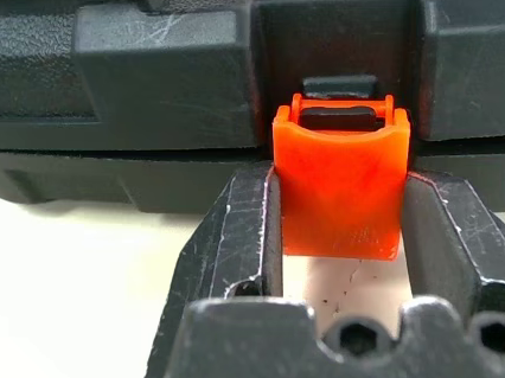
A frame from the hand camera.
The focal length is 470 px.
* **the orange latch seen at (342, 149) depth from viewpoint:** 9cm
